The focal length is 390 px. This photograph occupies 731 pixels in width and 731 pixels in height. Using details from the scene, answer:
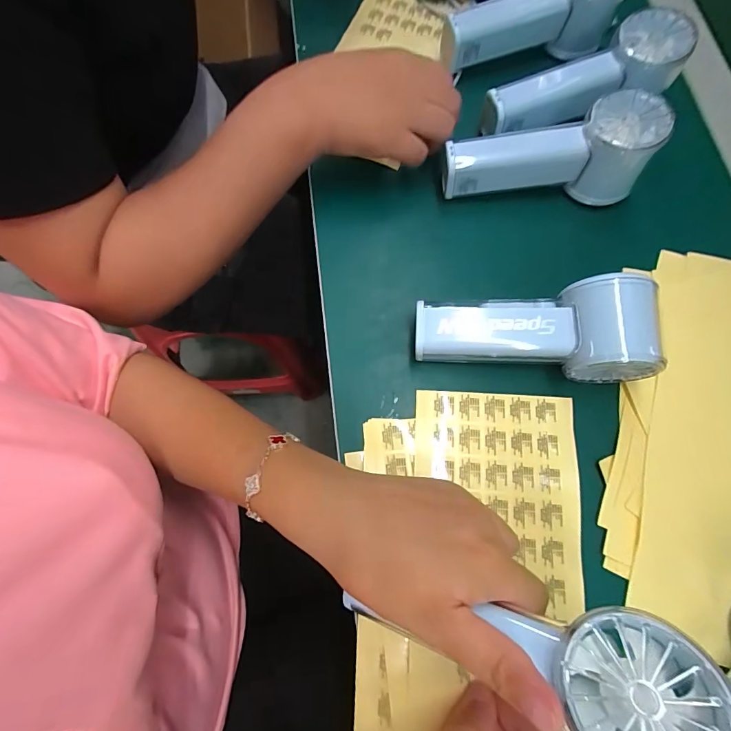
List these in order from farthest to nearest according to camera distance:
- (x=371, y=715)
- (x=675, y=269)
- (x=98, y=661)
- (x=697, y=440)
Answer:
(x=675, y=269) > (x=697, y=440) > (x=371, y=715) > (x=98, y=661)

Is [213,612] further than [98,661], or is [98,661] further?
[213,612]

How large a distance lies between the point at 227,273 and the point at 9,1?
0.927 ft

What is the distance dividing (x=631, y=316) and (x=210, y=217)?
10.96 inches

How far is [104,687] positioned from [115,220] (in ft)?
0.878

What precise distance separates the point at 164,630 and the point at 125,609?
114 mm

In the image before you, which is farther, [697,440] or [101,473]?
[697,440]

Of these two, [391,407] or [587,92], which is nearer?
[391,407]

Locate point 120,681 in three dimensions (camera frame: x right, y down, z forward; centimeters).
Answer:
(-10.6, 13.6, 16.7)

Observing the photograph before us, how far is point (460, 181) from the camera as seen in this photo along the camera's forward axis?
0.296 meters

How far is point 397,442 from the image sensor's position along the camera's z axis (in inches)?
10.27

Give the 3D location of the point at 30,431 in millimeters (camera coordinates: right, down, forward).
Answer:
(-150, 30, 174)

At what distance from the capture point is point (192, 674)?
27.1cm

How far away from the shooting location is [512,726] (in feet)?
0.655

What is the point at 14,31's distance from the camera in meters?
0.216

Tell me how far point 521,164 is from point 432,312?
0.135 meters

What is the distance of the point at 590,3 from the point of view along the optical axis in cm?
31.8

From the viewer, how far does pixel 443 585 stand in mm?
163

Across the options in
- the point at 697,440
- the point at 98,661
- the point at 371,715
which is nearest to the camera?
the point at 98,661

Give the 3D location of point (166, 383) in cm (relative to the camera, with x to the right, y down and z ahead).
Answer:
(-13.9, 1.2, 27.1)

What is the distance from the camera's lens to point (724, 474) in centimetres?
25.8

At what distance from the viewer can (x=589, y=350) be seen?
0.235 meters

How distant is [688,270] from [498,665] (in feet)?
1.019
